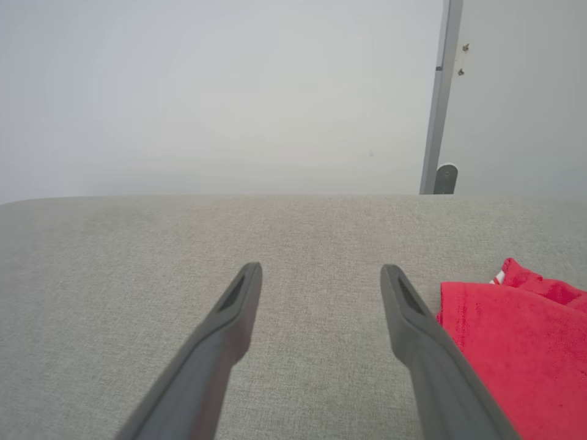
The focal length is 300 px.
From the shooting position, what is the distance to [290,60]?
51.5 cm

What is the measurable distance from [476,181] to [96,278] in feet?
2.363

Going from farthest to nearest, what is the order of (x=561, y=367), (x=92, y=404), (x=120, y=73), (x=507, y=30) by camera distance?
(x=120, y=73) > (x=507, y=30) > (x=92, y=404) > (x=561, y=367)

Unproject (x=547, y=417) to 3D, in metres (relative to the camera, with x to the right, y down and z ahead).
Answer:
(0.154, 0.121, 0.166)

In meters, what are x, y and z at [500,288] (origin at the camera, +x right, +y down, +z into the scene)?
(0.164, 0.054, 0.226)

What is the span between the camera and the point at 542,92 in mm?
512

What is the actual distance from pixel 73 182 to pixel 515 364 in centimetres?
93.9

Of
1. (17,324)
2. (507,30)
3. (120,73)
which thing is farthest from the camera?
(120,73)

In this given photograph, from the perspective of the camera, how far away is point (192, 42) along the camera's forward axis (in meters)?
0.533

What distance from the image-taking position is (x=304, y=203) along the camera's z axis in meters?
0.410

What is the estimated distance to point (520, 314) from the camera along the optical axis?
8.25 inches

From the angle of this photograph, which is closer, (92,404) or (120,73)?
(92,404)

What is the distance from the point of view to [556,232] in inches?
12.08

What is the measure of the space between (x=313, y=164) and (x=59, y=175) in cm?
63.8

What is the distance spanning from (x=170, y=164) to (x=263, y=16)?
1.258 feet

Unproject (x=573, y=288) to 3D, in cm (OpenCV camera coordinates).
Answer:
(23.0, 5.7, 22.6)

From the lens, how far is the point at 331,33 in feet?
1.546

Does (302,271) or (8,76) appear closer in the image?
(302,271)

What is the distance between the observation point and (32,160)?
2.509 feet

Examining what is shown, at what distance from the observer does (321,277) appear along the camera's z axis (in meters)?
0.297

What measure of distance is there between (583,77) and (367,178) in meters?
0.420

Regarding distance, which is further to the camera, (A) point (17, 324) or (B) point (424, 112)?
(B) point (424, 112)

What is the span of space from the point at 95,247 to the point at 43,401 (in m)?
0.188
